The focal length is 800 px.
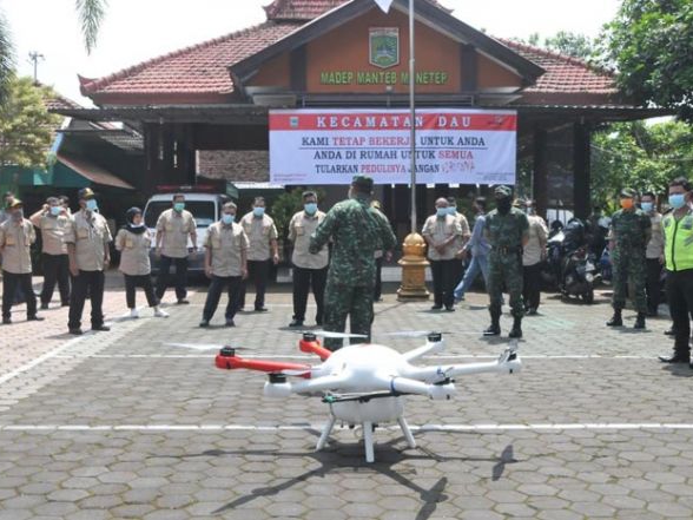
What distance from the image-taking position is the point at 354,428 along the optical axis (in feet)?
18.0

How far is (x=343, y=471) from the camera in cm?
461

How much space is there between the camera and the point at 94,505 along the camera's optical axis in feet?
13.2

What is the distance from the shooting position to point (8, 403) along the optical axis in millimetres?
6262

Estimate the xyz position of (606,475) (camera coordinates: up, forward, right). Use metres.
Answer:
(-1.22, 4.52, 1.47)

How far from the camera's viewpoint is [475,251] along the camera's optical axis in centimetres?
1342

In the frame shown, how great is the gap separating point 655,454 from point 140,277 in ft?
28.2

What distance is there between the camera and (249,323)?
37.0 feet

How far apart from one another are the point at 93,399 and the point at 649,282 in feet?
29.8

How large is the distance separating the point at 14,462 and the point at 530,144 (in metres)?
23.1

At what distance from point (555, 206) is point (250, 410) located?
53.2 ft

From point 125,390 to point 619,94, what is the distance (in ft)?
51.1

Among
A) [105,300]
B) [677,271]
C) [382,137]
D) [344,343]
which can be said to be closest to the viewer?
[344,343]

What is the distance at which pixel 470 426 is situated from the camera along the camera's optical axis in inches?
221

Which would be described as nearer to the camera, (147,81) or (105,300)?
(105,300)

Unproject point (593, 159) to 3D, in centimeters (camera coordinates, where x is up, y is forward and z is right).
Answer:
(479, 3821, 1180)

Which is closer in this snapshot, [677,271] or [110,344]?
[677,271]

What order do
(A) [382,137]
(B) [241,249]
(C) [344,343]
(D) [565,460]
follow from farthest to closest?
(A) [382,137], (B) [241,249], (C) [344,343], (D) [565,460]

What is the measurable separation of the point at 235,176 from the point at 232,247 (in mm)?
27571

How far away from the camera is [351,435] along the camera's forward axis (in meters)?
5.36

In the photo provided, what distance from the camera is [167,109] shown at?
57.9ft

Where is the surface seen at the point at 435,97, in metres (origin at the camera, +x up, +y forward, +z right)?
(3.79, 18.59, 2.07)

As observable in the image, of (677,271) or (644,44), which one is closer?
(677,271)
